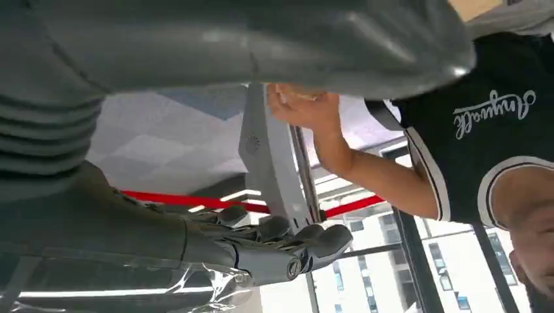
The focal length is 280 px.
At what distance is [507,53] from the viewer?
0.687m

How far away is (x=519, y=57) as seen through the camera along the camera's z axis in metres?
0.678

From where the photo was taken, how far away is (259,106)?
4.712ft

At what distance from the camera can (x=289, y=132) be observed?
154.8cm
